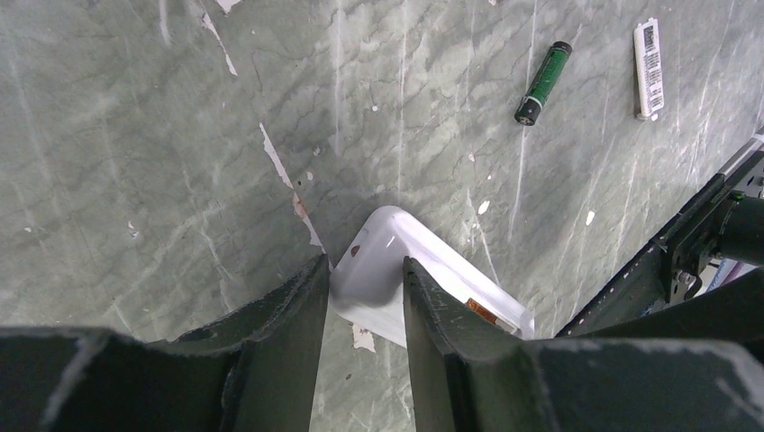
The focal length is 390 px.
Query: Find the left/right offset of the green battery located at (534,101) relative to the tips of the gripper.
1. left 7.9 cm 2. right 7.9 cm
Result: 2.
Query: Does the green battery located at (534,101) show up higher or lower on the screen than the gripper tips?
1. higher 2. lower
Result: 1.
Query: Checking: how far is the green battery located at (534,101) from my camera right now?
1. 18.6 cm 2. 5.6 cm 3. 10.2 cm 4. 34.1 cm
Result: 1.
